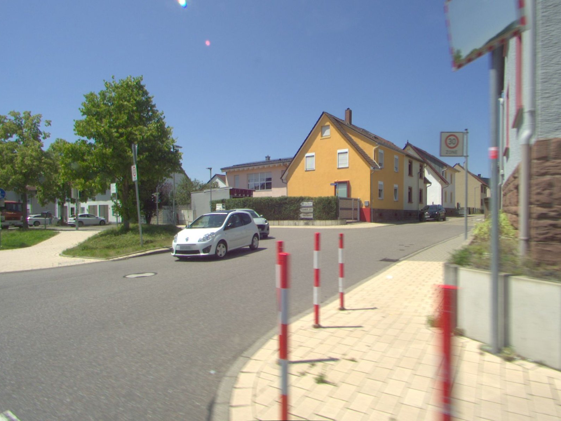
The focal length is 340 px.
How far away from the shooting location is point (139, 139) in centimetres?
1670

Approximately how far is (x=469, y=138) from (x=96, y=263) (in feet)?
37.9

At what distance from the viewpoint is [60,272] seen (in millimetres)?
9530

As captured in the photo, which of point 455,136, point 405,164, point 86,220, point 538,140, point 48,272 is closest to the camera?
point 538,140

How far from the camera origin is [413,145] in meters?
51.2

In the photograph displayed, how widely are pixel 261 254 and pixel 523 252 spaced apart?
806 cm

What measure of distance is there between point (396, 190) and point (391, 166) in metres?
2.86

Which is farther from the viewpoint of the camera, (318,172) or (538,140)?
(318,172)

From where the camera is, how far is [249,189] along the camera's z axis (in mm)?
35397

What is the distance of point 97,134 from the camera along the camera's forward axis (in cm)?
1694

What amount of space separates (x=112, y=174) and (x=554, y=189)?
719 inches

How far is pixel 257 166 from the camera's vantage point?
40170 millimetres

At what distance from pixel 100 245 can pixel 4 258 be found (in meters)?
3.32

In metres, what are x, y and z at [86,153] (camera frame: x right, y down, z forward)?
(-9.46, -2.66, 17.10)

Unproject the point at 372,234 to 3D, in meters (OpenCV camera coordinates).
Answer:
(4.94, 1.21, 18.35)

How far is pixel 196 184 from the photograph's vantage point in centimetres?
4463

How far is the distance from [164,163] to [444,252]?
45.5 ft

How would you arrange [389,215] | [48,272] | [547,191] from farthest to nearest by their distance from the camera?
[389,215] > [48,272] > [547,191]

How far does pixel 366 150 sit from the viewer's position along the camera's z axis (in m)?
30.4

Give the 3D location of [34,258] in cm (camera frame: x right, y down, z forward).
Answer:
(-934, 175, 1328)

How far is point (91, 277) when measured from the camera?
8293 millimetres

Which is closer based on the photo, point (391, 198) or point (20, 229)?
point (20, 229)

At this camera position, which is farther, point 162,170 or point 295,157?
point 295,157
